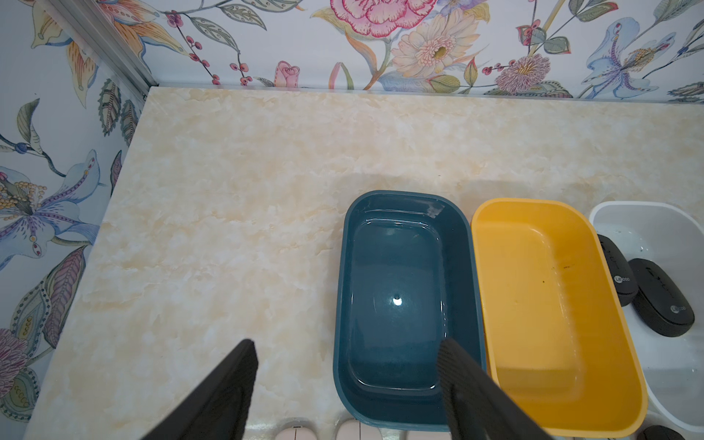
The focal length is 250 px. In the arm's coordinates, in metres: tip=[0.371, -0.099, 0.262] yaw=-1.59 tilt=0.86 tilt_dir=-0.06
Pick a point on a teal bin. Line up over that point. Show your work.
Teal bin: pixel (341, 304)
Going straight down, the gripper lands at: (341, 335)
Offset right in the picture ≈ -0.001 m
Offset up in the picture ≈ 0.030 m
Picture right, in the arm's axes = (cos(yaw), sin(yaw)) = (cos(-1.59), sin(-1.59)) = (-0.019, -1.000)
Picture up, in the arm's axes = (-sin(yaw), cos(yaw)) = (1.000, -0.019)
Move = offset right * picture right + offset up * picture up = -0.001 * (-0.019, -1.000) + 0.030 * (1.000, -0.019) = (0.030, 0.000) m
New position = tip + move = (0.371, -0.099) + (0.030, 0.000) = (0.401, -0.099) m
Distance to move = sqrt(0.030^2 + 0.000^2) = 0.030 m
Lined up before moving (within 0.02 m)? 0.030 >= 0.02, so no
